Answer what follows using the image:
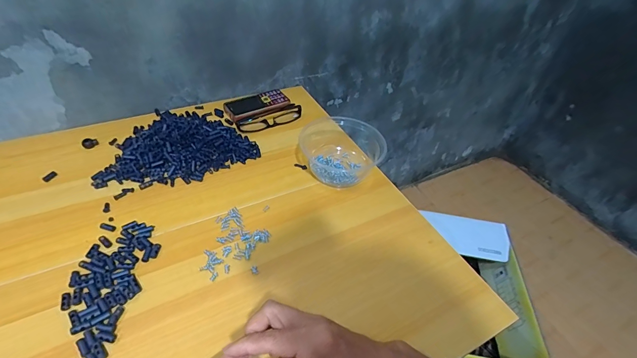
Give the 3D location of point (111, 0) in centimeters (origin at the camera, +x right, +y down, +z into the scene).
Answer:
(-31.8, -27.4, 50.1)

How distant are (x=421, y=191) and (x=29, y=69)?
3.744 ft

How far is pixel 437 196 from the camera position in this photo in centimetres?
121.8

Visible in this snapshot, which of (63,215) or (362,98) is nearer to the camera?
(63,215)

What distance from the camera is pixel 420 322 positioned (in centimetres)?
38.5

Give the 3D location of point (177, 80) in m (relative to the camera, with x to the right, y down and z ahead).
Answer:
(-0.270, -0.189, 0.625)

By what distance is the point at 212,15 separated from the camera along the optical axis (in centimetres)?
58.6

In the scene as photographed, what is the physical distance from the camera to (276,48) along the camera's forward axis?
67.3 centimetres

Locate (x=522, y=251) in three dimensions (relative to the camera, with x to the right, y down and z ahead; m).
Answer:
(0.670, 0.238, 1.069)

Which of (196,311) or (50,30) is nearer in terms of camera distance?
(196,311)

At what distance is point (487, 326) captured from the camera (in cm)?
38.6

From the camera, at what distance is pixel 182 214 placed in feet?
1.512

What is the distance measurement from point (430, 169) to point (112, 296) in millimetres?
1136

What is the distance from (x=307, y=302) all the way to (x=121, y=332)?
199mm

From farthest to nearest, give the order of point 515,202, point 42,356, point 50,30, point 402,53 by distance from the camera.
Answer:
1. point 515,202
2. point 402,53
3. point 50,30
4. point 42,356

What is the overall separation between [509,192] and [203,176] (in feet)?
3.756

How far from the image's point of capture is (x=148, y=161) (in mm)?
516

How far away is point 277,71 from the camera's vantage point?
0.711 metres

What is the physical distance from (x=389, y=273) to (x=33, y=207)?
1.618 ft

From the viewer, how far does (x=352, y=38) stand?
2.444ft

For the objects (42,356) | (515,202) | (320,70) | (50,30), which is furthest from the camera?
(515,202)

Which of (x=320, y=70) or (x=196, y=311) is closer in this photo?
(x=196, y=311)

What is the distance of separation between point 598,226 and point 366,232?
1153 mm
